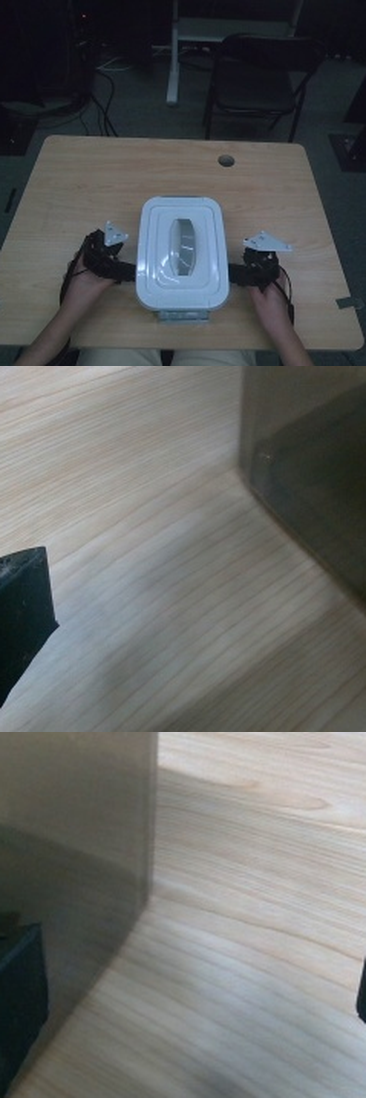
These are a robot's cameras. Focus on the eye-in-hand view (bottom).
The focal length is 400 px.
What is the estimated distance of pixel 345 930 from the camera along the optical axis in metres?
0.175

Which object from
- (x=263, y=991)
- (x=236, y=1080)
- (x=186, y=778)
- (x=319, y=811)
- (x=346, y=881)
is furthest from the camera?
(x=186, y=778)

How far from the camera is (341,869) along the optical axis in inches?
7.80

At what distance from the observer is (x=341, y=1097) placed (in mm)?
131

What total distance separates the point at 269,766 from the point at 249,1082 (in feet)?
0.646

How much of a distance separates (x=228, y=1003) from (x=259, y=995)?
13mm

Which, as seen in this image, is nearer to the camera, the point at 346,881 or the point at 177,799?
the point at 346,881

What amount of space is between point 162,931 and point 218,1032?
2.01 inches

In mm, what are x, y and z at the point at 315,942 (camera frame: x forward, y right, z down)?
(171, 55, 12)

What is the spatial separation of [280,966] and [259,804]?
108mm

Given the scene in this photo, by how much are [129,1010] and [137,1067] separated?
0.022 m

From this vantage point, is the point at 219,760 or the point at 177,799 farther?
the point at 219,760

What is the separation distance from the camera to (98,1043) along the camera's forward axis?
143 mm

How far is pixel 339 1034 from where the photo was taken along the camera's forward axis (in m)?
0.145

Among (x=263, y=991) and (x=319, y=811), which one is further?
(x=319, y=811)

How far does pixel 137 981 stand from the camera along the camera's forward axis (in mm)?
159

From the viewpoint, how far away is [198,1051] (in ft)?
0.464

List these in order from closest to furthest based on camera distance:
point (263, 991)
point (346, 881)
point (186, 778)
point (263, 991) → point (346, 881) → point (186, 778)

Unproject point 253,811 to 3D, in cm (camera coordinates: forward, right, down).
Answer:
(22.8, 3.9, -5.7)

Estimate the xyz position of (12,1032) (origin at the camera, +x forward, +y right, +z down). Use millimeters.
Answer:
(75, -33, 23)

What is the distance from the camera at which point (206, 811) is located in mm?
229

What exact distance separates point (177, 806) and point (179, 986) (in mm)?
118

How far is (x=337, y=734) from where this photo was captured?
281 millimetres
